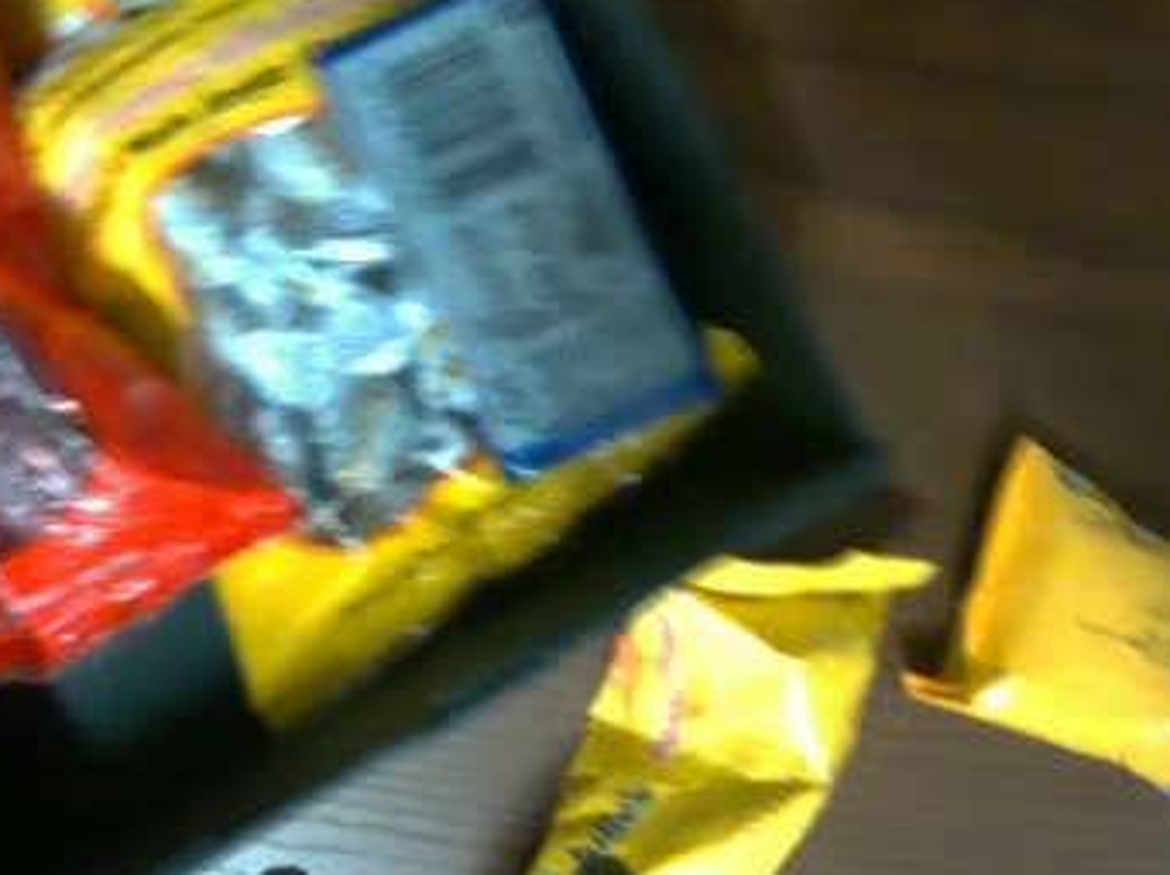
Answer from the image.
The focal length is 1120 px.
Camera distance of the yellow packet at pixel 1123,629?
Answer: About 22.7 centimeters.
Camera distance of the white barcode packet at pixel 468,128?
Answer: About 17.3 centimeters.
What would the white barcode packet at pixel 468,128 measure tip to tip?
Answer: About 7.4 centimeters.
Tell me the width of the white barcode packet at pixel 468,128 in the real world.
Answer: About 3.5 centimeters.
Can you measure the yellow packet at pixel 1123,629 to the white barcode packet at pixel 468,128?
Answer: About 16.8 centimeters.
